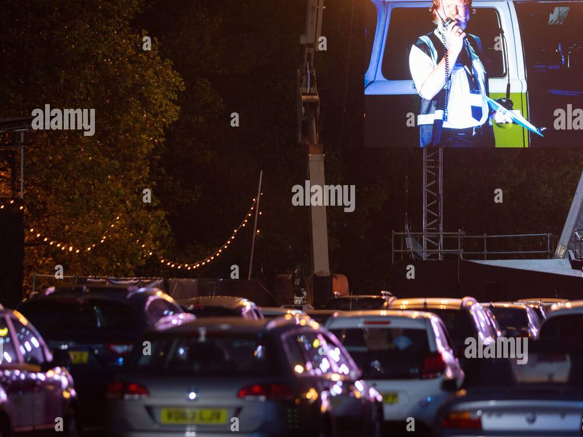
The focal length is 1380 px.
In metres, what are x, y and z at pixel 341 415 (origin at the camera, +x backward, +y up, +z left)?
(-11.07, -1.58, -0.41)

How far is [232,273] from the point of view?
52528 mm

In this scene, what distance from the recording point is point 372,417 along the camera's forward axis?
1186 cm

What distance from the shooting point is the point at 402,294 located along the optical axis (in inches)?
1595

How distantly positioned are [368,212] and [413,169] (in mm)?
2956

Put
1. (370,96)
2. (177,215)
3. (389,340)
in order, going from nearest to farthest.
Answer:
(389,340) < (370,96) < (177,215)

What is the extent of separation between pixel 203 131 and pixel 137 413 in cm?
4416

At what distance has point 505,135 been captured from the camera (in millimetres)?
34081

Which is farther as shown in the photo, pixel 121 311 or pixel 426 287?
pixel 426 287

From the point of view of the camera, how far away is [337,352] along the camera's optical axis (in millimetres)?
11755

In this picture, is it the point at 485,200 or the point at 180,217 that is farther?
the point at 485,200

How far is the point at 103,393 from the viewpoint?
47.2 ft

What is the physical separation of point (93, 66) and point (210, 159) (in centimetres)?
1543

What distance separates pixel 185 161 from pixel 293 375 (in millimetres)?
44201

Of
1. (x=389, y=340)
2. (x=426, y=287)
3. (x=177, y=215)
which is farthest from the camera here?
(x=177, y=215)

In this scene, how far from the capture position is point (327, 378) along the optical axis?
35.8ft

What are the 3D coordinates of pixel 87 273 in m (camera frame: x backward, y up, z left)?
(-39.42, -1.58, 5.82)

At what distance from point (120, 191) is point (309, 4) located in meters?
7.49

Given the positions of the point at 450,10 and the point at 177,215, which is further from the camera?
the point at 177,215

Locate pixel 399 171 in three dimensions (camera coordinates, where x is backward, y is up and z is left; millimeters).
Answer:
(-60352, 2073, -4763)

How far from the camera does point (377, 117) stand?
34.2 m

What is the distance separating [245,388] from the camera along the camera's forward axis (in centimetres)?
1004

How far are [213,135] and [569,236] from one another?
55.5ft
